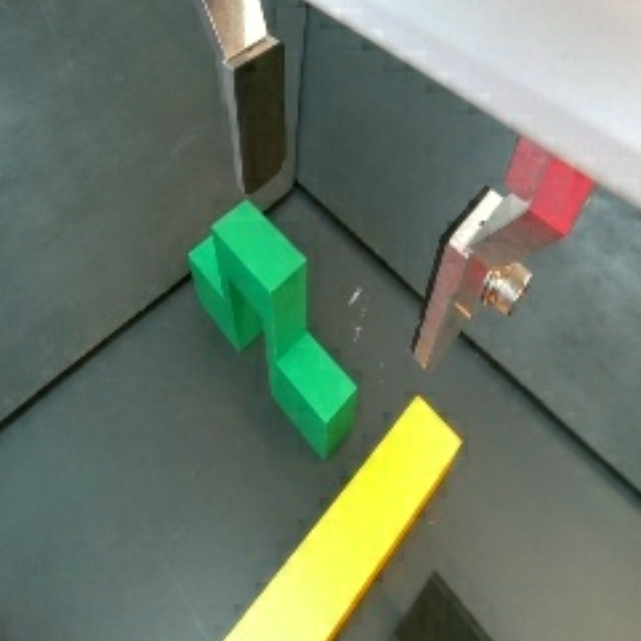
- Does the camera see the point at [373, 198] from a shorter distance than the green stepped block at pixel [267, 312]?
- no
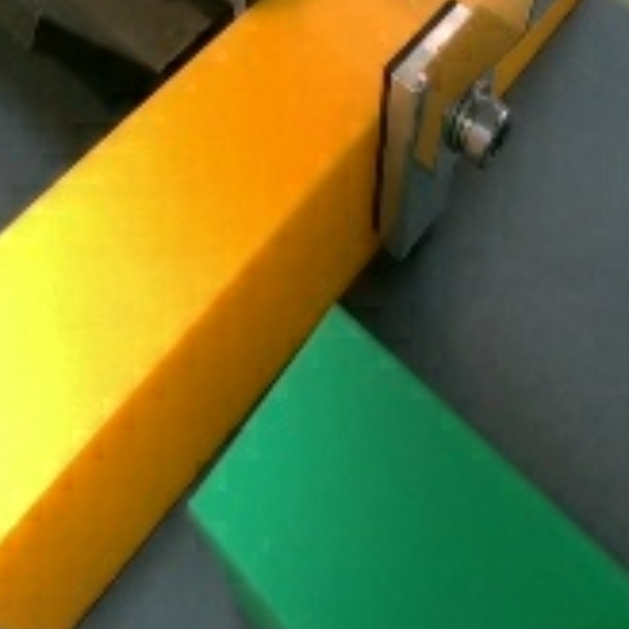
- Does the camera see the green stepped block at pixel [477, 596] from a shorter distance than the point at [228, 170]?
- yes
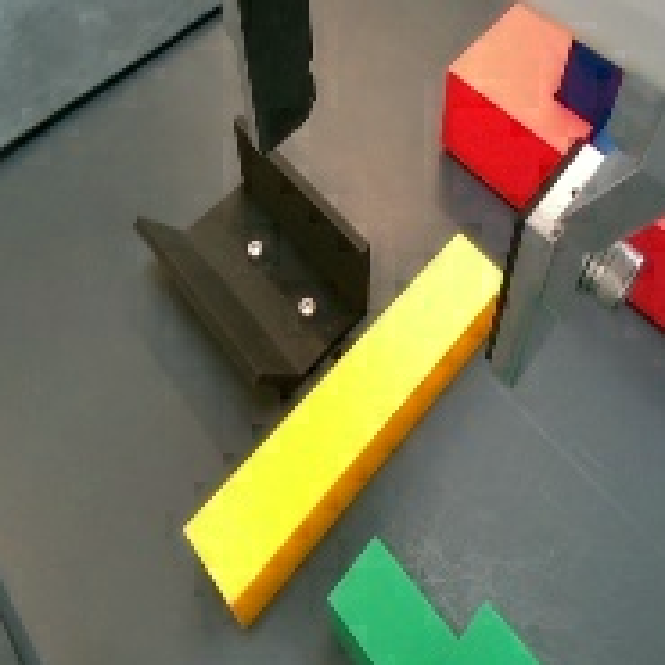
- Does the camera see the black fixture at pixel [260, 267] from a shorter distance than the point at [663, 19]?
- no
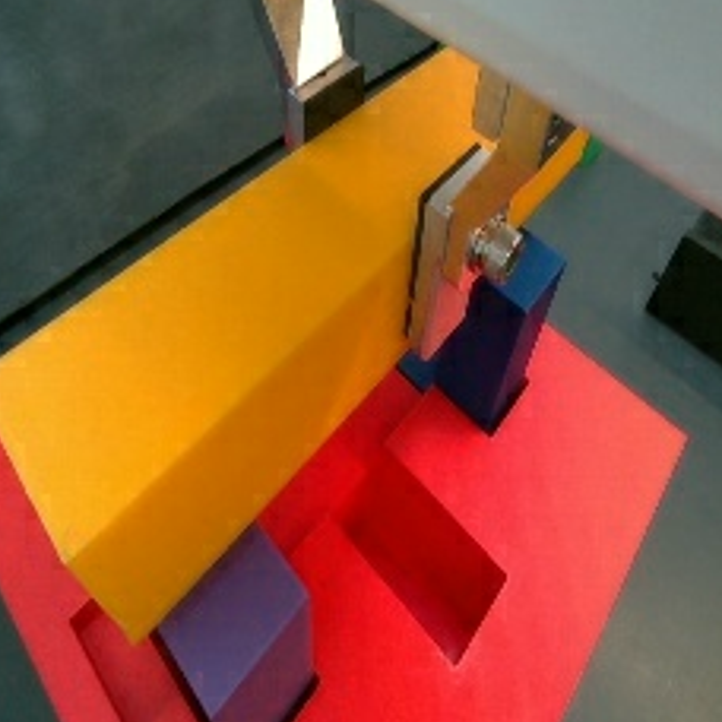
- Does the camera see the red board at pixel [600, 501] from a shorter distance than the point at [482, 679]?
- no
